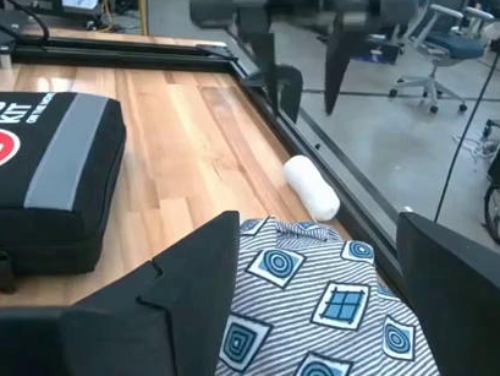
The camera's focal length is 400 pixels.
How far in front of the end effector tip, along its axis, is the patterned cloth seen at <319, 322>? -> In the gripper's forward direction, the gap from the tips to the patterned cloth seen at <319, 322> measures 10 mm.
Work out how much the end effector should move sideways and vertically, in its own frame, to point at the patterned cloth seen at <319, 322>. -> The alignment correction needed for the patterned cloth seen at <319, 322> in the gripper frame is 1 mm to the right and 43 mm down.
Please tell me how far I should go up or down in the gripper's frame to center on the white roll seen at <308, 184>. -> The up/down offset of the white roll seen at <308, 184> from the tool axis, in the gripper's frame, is 99 mm down.
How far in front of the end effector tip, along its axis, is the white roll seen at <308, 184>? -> In the gripper's forward direction, the gap from the tips to the white roll seen at <308, 184> measures 247 mm.
